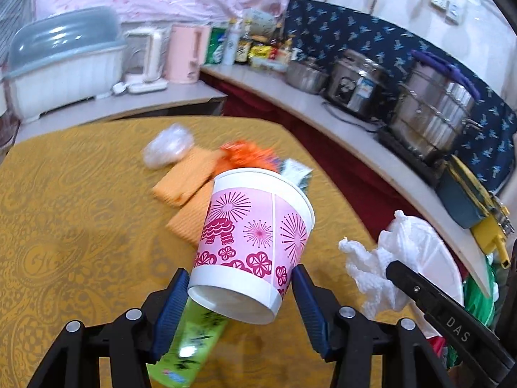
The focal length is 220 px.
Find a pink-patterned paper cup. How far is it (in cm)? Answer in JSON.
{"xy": [259, 223], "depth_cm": 11.5}
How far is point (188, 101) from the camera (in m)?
0.610
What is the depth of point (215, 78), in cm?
75.3
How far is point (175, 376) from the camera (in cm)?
14.2
